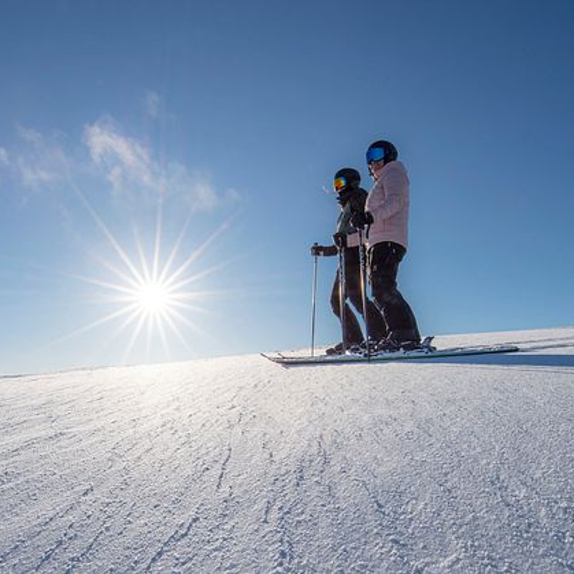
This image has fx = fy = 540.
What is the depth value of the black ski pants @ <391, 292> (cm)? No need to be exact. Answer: About 441 cm
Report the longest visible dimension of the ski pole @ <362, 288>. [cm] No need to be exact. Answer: About 112 cm
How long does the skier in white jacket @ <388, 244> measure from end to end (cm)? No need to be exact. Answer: About 173 cm
